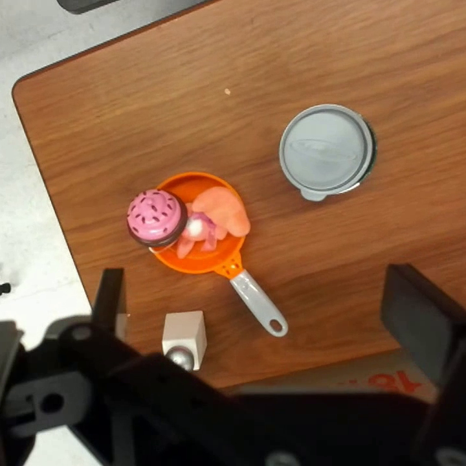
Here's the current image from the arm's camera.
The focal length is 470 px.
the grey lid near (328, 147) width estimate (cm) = 6.7
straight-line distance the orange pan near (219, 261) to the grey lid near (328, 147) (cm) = 12.9
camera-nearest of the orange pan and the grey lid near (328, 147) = grey lid
